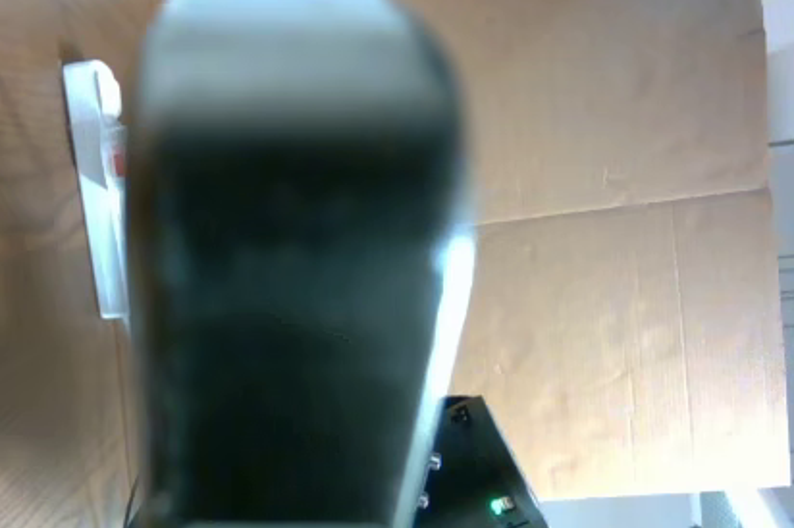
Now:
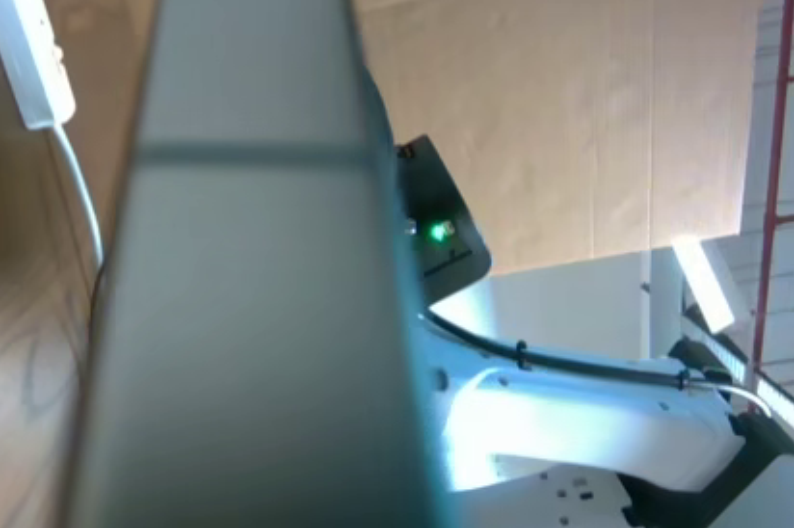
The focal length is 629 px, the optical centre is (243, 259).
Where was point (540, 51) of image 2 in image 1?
[571, 284]
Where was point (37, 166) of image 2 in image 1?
[102, 352]
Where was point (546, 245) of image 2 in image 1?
[584, 475]
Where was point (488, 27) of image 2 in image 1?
[521, 259]
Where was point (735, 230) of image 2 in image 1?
[785, 478]
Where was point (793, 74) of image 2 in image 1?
out of view
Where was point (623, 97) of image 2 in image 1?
[654, 334]
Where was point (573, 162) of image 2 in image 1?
[608, 393]
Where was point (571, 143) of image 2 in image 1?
[605, 373]
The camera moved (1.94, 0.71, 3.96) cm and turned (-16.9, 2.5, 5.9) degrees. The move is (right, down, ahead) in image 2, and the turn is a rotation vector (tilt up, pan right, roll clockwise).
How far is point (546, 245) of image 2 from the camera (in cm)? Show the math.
Same point in image 1: (584, 475)
Lens distortion: small
Corrected for the turn = (584, 475) rotated by (16.9, -2.5, -5.9) degrees = (544, 248)
Parallax in y = 248 - 245 = 3 px, too small to triangulate
Estimated depth ≈ 93.6 cm
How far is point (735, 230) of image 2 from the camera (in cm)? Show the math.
Same point in image 1: (785, 478)
Lens distortion: small
Corrected for the turn = (785, 478) rotated by (16.9, -2.5, -5.9) degrees = (726, 230)
Parallax in x = 726 - 735 = -9 px, too small to triangulate
Estimated depth ≈ 89.9 cm
